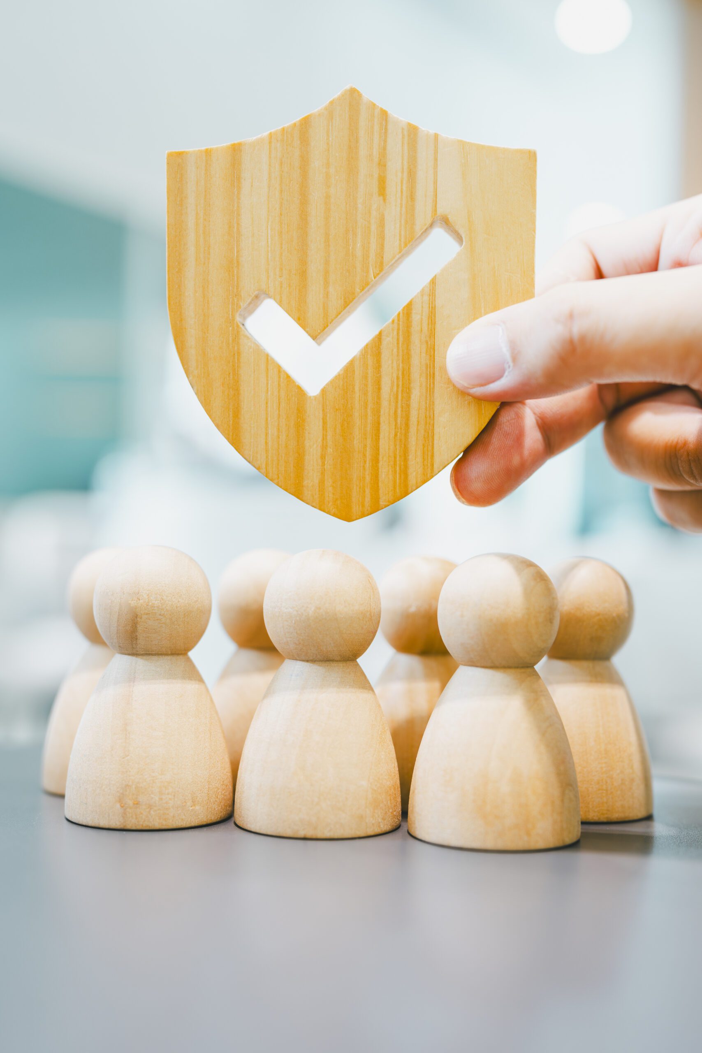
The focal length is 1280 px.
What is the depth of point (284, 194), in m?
0.249
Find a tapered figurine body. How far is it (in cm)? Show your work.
Pixel: (497, 719)
Opposite edges: (495, 848), (499, 555)
Size in the image = √((499 - 495)² + (848 - 555)²) = 293 px
Actual size ≈ 5.4 cm
Distance = focal length · actual size / size in the image = 1280 · 5.4 / 293 = 23.6 cm
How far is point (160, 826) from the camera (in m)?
0.246
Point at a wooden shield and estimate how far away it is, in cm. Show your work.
Pixel: (319, 267)
Opposite edges: (316, 504), (366, 100)
Size in the image = √((366 - 316)² + (504 - 100)²) = 407 px
Actual size ≈ 7.9 cm
Distance = focal length · actual size / size in the image = 1280 · 7.9 / 407 = 24.8 cm
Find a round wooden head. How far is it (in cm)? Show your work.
Pixel: (498, 612)
Opposite edges: (439, 613), (557, 611)
Size in the image = √((557 - 439)² + (613 - 611)²) = 118 px
Actual size ≈ 2.2 cm
Distance = focal length · actual size / size in the image = 1280 · 2.2 / 118 = 23.9 cm
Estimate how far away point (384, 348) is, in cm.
24.9
